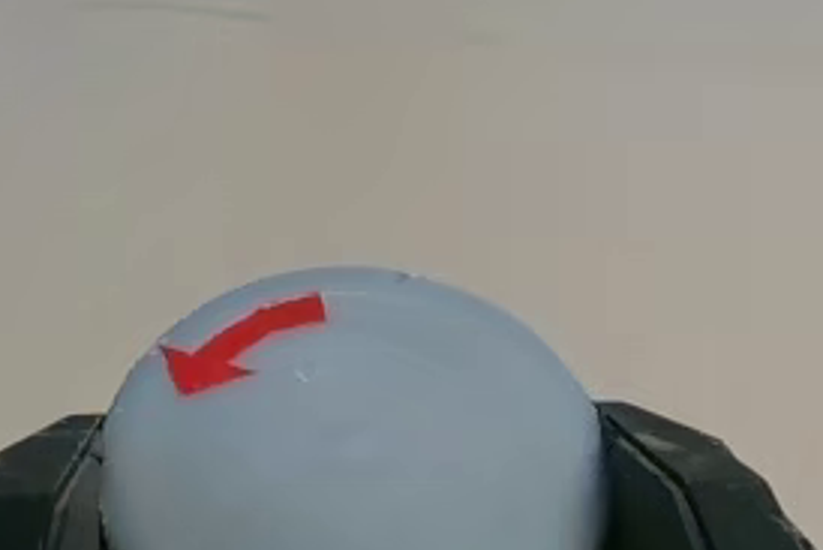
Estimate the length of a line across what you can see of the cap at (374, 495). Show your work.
Real size: about 4.9 cm
Edge pixels: (103, 495), (602, 495)
Size in pixels = 602 - 103 = 499 px
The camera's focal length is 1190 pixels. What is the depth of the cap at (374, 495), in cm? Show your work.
Depth = focal length * real size / size in pixels = 1190 * 4.9 / 499 = 11.7 cm
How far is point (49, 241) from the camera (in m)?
0.337
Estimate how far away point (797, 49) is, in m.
0.365
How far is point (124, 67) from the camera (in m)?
0.402
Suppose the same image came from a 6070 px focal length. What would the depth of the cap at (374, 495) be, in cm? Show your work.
Depth = focal length * real size / size in pixels = 6070 * 4.9 / 499 = 59.6 cm
